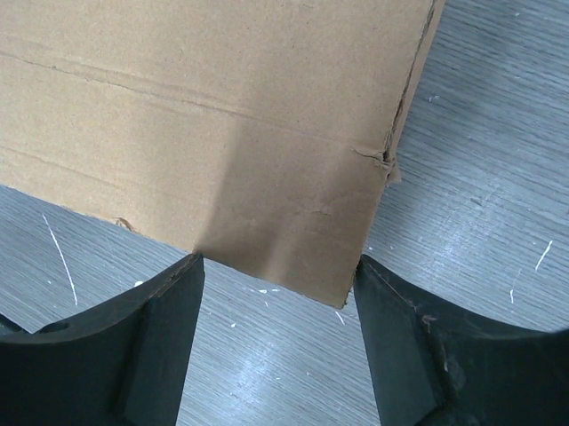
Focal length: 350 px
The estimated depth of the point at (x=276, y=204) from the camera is 5 inches.
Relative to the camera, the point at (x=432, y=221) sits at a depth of 7 inches.
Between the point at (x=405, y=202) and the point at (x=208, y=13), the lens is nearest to the point at (x=208, y=13).
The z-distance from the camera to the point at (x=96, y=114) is 6 inches.
